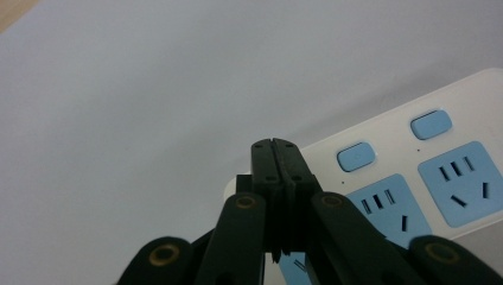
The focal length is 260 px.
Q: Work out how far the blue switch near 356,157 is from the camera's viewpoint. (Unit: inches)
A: Around 5.3 in
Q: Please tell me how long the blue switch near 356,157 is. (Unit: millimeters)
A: Around 18 mm
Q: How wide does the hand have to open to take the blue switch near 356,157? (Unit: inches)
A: Around 0.4 in
